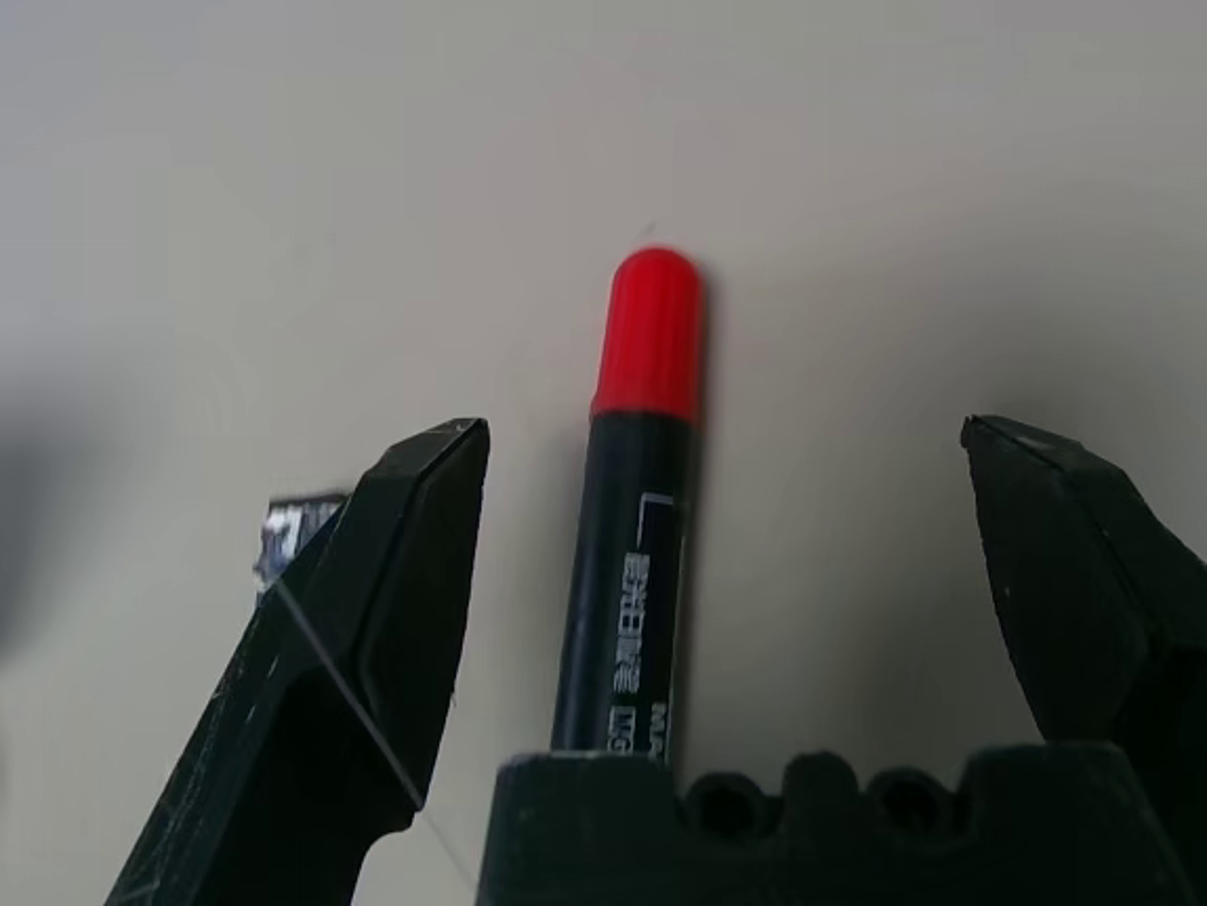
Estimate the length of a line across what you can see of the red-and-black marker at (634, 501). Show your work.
Actual size ≈ 1.9 cm
Opposite edges: (582, 496), (689, 507)
Size in pixels = sqrt((689 - 582)^2 + (507 - 496)^2) = 108 px
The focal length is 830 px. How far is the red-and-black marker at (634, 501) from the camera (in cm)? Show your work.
Distance = focal length * actual size / size in pixels = 830 * 1.9 / 108 = 14.6 cm
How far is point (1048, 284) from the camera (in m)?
0.151
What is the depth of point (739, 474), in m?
0.149
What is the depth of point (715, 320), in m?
0.160
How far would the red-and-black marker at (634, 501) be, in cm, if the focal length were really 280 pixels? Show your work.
Distance = focal length * actual size / size in pixels = 280 * 1.9 / 108 = 4.9 cm
